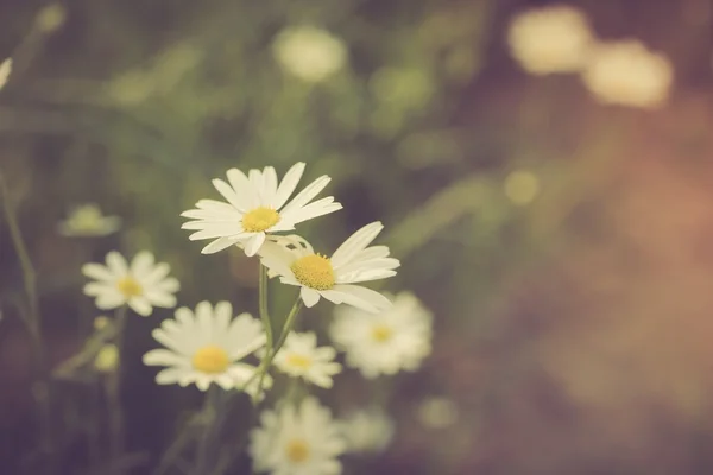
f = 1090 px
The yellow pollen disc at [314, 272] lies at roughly 295mm from the camera.
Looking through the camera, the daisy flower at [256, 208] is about 301mm away.
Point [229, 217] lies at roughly 299mm from the camera.
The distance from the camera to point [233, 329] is 329mm.
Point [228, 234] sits 284mm from the camera.
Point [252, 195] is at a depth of 305mm.
